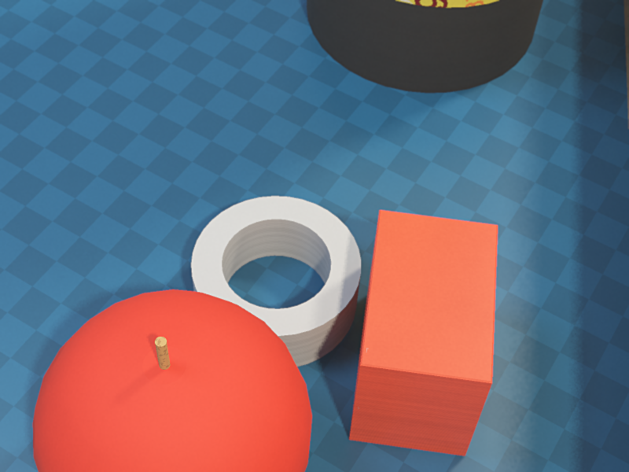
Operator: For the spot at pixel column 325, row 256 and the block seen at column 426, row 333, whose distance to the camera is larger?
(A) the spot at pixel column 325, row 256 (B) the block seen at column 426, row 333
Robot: A
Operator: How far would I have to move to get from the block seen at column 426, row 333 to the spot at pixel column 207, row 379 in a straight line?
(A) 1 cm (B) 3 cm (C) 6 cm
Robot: C
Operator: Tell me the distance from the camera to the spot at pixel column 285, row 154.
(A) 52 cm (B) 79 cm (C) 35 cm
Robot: C
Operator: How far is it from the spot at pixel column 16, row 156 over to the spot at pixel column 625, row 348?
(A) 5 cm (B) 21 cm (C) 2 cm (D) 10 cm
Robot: B
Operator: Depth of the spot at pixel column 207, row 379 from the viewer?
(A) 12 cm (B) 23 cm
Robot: B
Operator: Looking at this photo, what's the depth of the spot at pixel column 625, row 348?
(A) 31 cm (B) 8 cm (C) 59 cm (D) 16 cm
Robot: A
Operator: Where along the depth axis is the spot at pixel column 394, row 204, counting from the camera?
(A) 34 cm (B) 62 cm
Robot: A
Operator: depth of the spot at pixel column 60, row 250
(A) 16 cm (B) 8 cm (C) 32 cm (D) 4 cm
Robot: C
